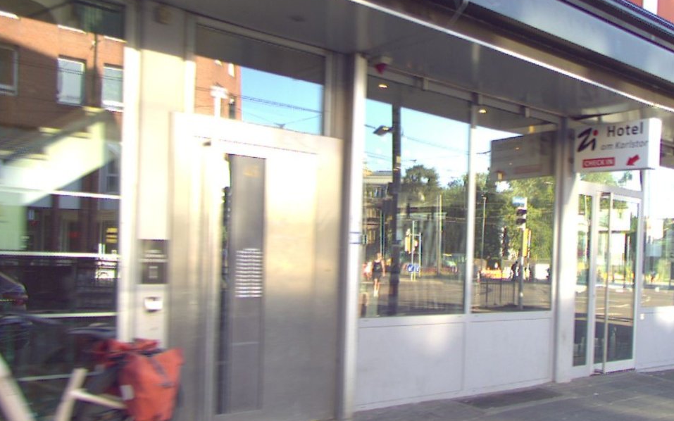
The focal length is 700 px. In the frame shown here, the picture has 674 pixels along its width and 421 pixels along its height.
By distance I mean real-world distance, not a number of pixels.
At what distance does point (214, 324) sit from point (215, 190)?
94 centimetres

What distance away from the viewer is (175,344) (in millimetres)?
4302

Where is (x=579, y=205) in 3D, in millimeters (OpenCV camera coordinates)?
(2806, -47, 8042)

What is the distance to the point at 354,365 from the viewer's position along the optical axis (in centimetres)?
595

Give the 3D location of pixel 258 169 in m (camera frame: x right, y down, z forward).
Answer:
(-0.59, -0.30, 5.38)

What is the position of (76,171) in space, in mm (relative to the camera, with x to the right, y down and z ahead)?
(-1796, -255, 4917)

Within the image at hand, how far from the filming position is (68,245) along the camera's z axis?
4.52 m

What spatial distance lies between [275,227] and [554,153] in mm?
4046

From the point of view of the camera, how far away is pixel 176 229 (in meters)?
4.97

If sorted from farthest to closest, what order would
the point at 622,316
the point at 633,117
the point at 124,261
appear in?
1. the point at 622,316
2. the point at 633,117
3. the point at 124,261

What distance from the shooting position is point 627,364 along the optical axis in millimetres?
8817

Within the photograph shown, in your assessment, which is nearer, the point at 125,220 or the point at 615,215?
the point at 125,220

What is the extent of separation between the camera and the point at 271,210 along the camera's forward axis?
5.48 meters

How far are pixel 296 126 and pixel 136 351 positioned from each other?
2.23m

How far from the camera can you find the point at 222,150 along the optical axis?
16.9 ft

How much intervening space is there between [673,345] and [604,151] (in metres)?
3.59

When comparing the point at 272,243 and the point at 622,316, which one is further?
the point at 622,316

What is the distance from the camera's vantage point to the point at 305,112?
20.1 ft

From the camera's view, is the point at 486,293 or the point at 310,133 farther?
the point at 486,293

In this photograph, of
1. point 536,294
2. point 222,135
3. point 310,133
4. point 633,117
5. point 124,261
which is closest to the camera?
point 124,261

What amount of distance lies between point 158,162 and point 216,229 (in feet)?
2.03

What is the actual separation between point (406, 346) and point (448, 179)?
9.56 metres

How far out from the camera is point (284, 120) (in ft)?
19.4
